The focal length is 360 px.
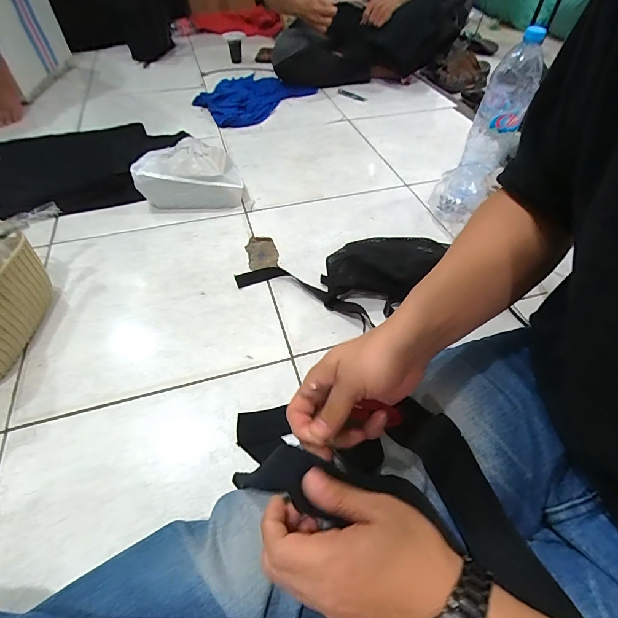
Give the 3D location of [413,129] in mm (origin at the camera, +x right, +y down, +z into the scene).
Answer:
(317, -543, 1096)

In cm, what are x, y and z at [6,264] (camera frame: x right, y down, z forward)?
(-44.7, -6.6, 53.4)

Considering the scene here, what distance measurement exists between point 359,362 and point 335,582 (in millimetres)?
142

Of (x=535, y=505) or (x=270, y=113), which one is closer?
(x=535, y=505)

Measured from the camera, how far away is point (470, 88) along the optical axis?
137.7 cm

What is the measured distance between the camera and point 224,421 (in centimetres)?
48.6

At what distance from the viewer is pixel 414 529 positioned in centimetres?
24.1

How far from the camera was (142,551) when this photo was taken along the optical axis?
330mm

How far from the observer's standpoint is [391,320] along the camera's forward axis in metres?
0.312

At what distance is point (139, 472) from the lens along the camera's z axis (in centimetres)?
44.5

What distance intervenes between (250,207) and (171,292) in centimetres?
28.1

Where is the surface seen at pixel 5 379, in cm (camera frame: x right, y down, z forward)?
(-44.1, 10.3, 52.6)

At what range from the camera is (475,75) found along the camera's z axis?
139.5 centimetres

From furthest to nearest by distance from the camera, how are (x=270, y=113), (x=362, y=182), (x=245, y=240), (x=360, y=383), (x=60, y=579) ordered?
1. (x=270, y=113)
2. (x=362, y=182)
3. (x=245, y=240)
4. (x=60, y=579)
5. (x=360, y=383)

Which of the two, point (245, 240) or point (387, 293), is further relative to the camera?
point (245, 240)

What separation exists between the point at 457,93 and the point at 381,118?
46.9cm

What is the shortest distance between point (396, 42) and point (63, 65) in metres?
1.269

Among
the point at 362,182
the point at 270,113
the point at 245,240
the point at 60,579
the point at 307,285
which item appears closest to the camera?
the point at 60,579

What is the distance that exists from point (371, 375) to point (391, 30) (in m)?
1.339

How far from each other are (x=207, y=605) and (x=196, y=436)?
0.672 ft

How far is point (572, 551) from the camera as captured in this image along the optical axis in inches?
10.94

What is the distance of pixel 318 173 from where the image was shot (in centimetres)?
91.9

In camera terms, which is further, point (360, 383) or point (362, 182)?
point (362, 182)
